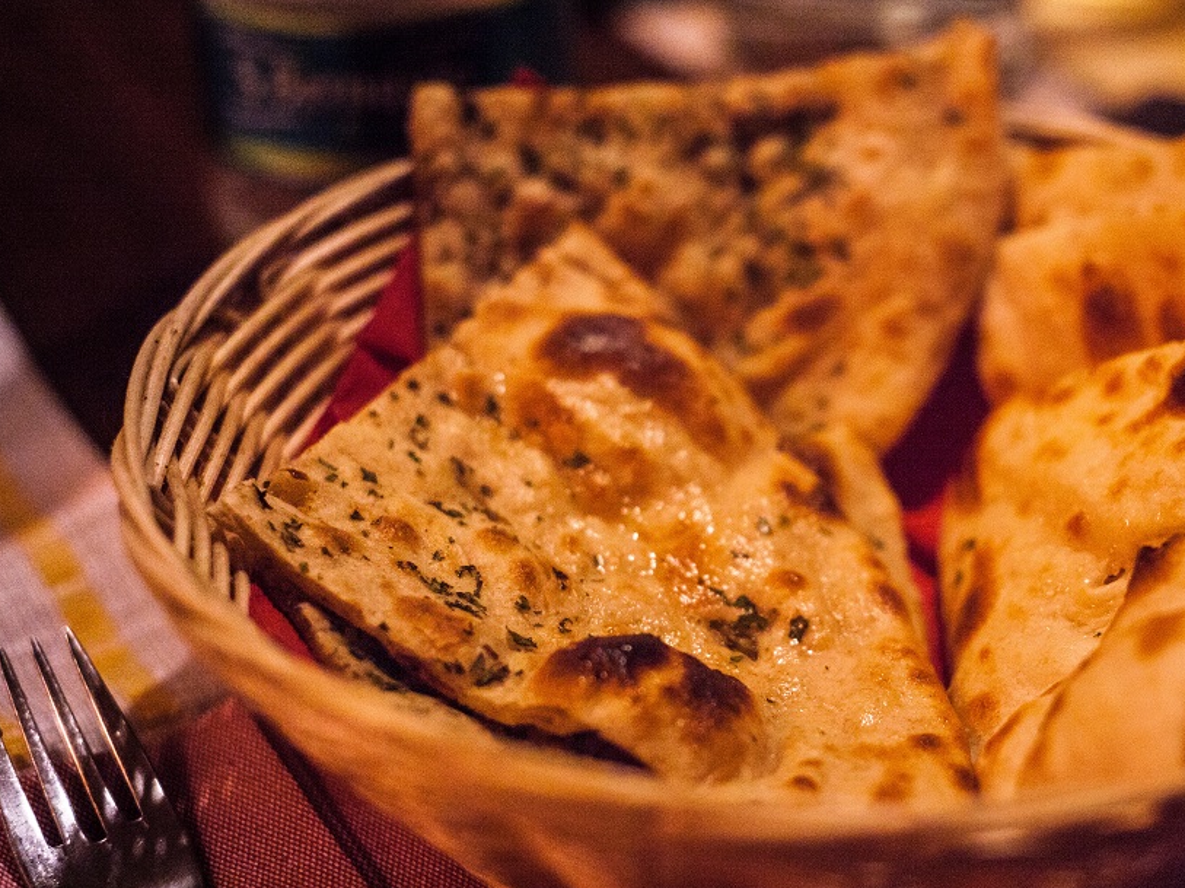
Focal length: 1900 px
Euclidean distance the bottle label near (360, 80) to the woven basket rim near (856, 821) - 265 millimeters.
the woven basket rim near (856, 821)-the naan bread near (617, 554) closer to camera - The woven basket rim.
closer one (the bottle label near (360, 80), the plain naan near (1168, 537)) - The plain naan.
